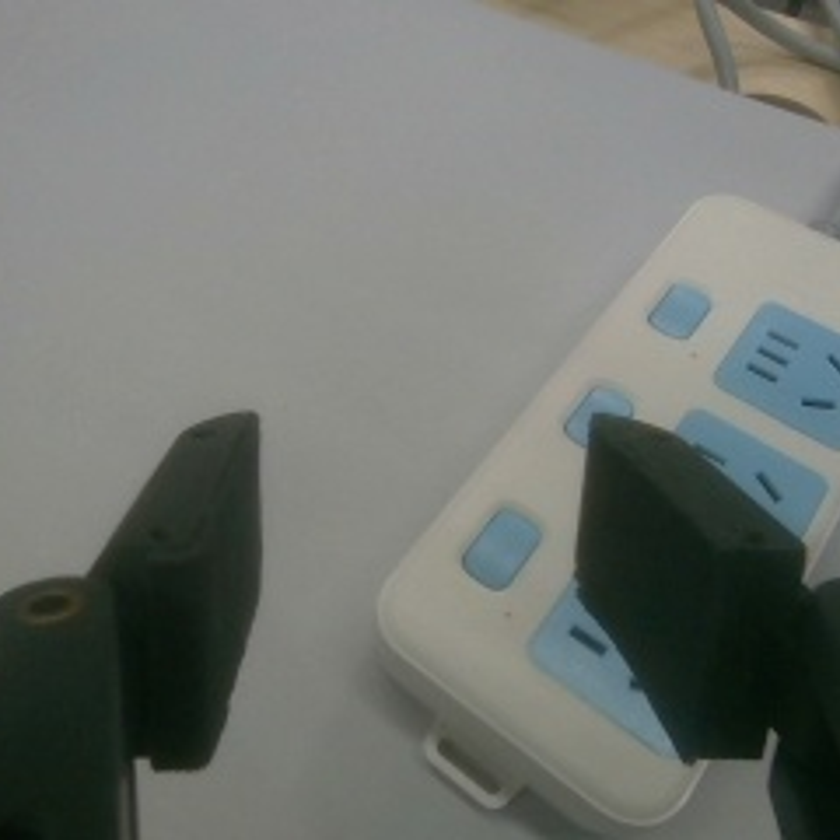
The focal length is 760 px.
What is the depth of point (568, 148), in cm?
27.3
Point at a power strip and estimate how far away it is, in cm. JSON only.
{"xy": [757, 344], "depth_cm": 19.0}
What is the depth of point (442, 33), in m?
0.311
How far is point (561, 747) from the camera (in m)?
0.144
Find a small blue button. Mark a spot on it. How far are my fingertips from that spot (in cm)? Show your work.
Where the fingertips would meet: pixel (415, 478), depth ≈ 11.2 cm
Small blue button: pixel (502, 547), depth ≈ 16.5 cm
Ahead = object depth − fingertip depth = 16.5 − 11.2 = 5.3 cm
Right of the fingertips ≈ 2.3 cm
Down from the fingertips ≈ 1.9 cm
Total distance = √(ahead² + right² + down²) = √(5.3² + 2.3² + 1.9²) = 6.1 cm
